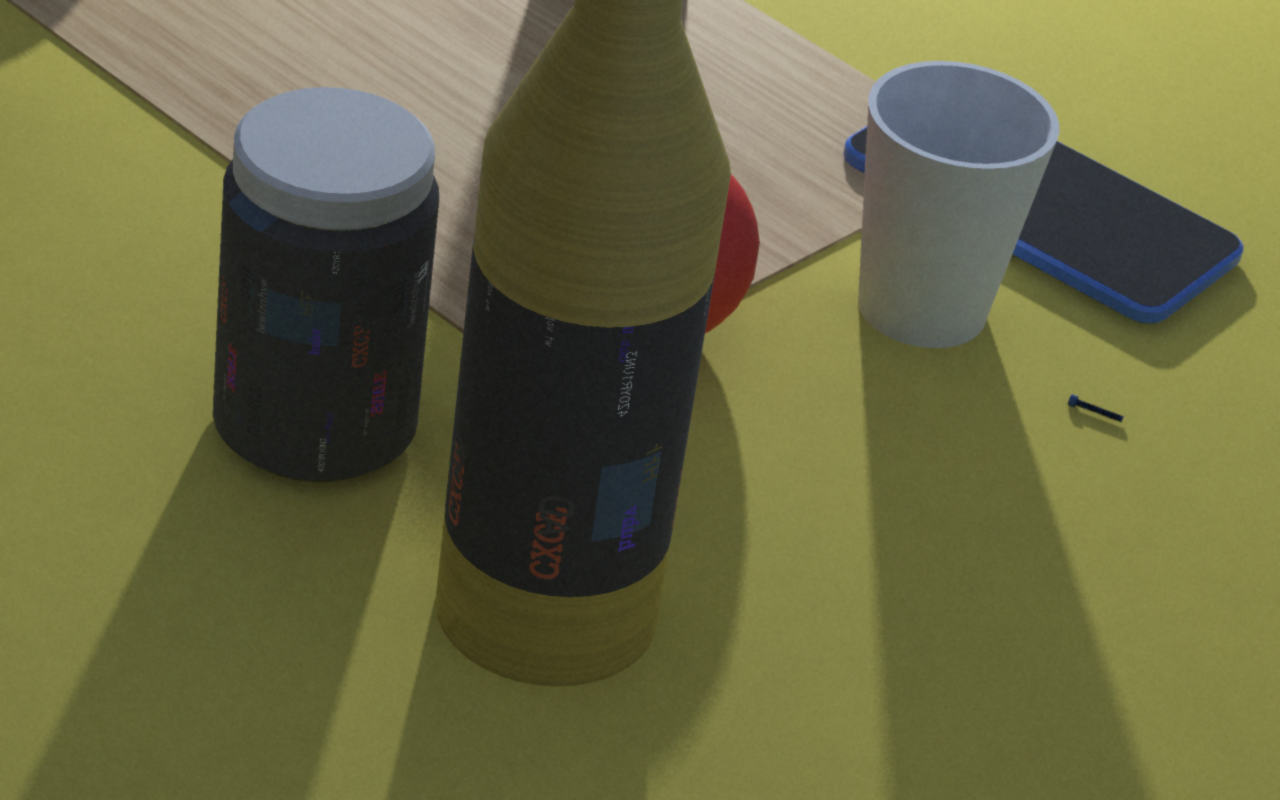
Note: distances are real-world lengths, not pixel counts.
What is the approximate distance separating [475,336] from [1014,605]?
238 millimetres

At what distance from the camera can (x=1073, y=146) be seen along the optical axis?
1.356 m

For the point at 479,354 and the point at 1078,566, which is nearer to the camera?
the point at 479,354

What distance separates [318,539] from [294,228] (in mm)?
114

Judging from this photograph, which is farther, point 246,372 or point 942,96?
point 942,96

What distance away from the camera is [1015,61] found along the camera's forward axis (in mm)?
1405

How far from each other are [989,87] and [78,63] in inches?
14.88

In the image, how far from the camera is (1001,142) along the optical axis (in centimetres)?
122.8

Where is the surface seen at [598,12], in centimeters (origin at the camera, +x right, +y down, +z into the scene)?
(-1.2, -11.3, 92.6)

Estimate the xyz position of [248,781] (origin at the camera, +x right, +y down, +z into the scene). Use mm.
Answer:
(-124, 120, 1006)

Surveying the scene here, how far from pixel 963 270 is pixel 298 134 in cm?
27.4

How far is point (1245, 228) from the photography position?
1.322 meters

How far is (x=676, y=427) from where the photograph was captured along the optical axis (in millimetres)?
1010

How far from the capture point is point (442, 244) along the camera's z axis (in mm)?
1242

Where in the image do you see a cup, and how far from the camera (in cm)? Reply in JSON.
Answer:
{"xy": [943, 205], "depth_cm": 118.0}

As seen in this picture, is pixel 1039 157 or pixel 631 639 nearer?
pixel 631 639

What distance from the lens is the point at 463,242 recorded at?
1245 mm

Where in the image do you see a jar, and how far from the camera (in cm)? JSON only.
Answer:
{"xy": [324, 283], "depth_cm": 106.3}

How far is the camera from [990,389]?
1.214m
